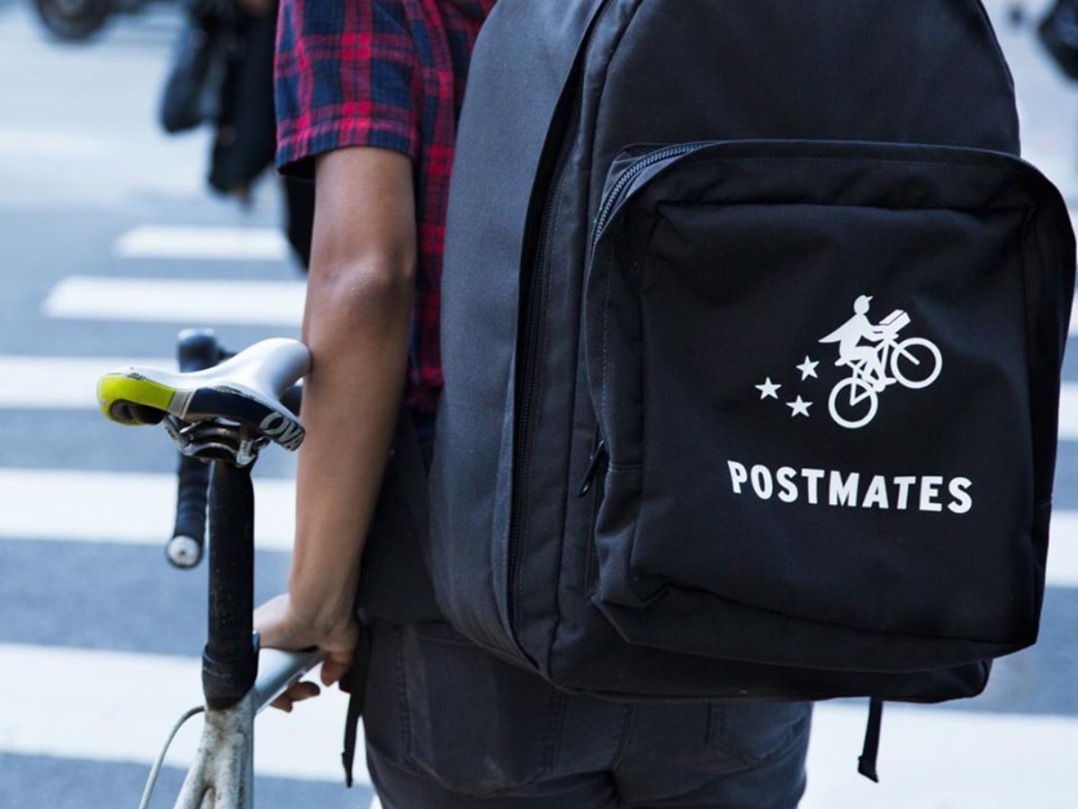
Would you say the seat post sits under 2 ft away from the camera? (Y/N)
Answer: N
How far off is point (834,104) from whoever took this picture? Answer in feet. Roughly is fine.
Answer: 5
what is distance of point (614,393) to the camera
Answer in feet. Roughly is fine.
Answer: 5
distance from point (888,56) to the seat post @ (231,587)? Answer in feet. Roughly is fine.
Answer: 2
Could you estimate how far point (799,346) is from the camera? Answer in feet. Roughly is fine.
Answer: 5
distance from camera to point (888,56)? Answer in feet. Roughly is fine.
Answer: 5
